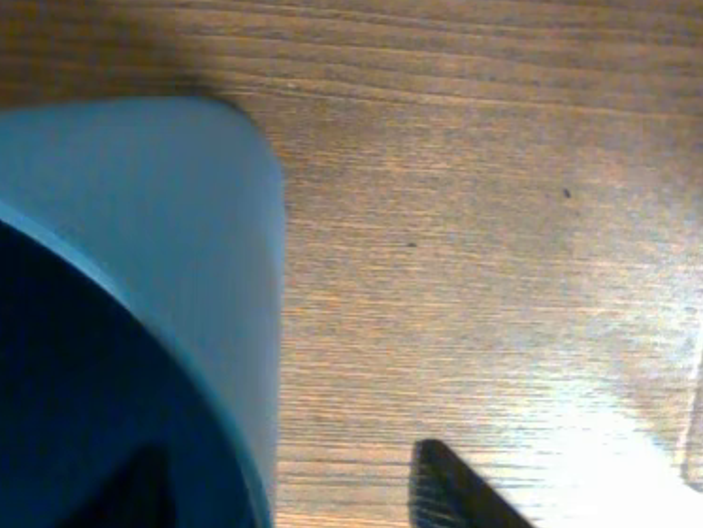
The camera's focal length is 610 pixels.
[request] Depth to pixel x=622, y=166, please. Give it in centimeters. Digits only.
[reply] 22.0
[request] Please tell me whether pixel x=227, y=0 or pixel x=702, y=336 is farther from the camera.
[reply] pixel x=702, y=336
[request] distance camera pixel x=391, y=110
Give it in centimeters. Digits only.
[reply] 21.3
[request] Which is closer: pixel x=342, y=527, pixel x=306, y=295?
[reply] pixel x=306, y=295
